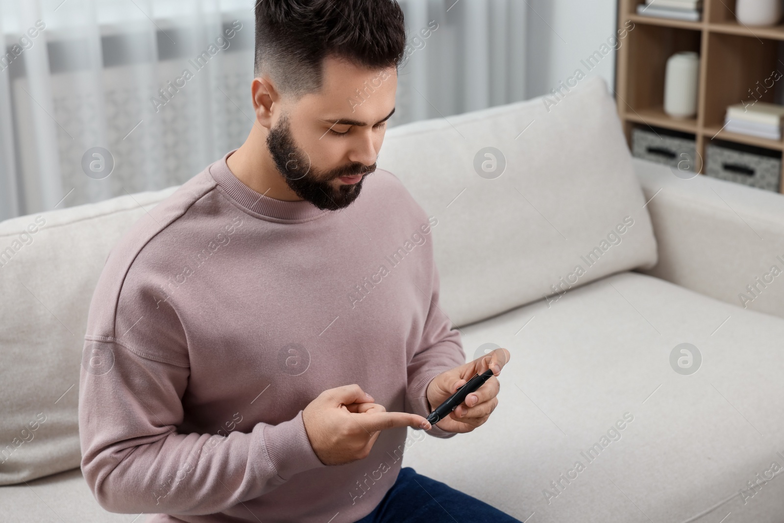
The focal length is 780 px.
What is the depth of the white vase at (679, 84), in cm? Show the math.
Endpoints: (683, 51), (679, 118)
True size: about 24.2 cm
Size in pixels = sqrt((683 - 679)^2 + (118 - 51)^2) = 67 px
Distance = focal length * true size / size in pixels = 780 * 24.2 / 67 = 281.7 cm
